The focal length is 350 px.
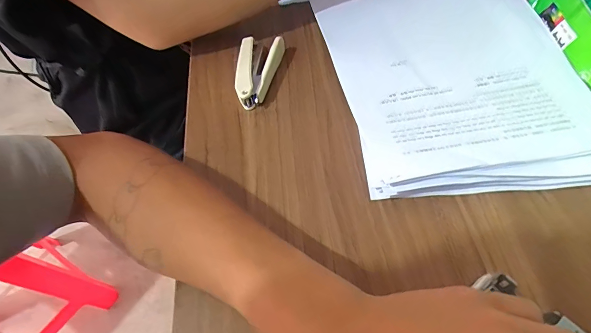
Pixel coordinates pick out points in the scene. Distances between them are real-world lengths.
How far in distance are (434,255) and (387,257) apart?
36mm

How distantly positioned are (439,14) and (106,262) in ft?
3.69

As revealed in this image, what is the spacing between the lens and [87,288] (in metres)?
0.92

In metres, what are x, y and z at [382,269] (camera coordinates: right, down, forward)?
(0.066, 0.077, 0.264)

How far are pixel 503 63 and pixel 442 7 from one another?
109mm

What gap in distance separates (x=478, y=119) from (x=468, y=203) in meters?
0.08

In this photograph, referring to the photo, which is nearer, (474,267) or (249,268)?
(249,268)

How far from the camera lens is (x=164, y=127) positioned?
2.038 ft

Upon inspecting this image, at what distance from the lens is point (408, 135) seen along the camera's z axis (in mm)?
307

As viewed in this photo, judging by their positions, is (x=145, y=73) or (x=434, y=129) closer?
(x=434, y=129)

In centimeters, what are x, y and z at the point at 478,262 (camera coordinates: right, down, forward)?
(13.7, 7.1, 26.3)

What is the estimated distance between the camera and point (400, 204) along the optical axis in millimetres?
292

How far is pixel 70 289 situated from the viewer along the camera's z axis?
855 millimetres

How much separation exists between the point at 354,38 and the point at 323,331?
1.028ft

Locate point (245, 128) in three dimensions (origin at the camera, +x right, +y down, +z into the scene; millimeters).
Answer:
(-49, -37, 344)

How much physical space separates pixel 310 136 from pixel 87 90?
0.43 m

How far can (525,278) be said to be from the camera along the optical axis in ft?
0.83

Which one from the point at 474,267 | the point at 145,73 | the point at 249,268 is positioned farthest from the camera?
the point at 145,73

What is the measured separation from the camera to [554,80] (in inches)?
13.28

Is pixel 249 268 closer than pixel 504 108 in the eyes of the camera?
Yes

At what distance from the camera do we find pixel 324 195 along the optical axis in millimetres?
298

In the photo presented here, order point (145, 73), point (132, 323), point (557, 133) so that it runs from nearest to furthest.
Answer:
point (557, 133) → point (145, 73) → point (132, 323)

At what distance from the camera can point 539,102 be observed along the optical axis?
0.32 meters
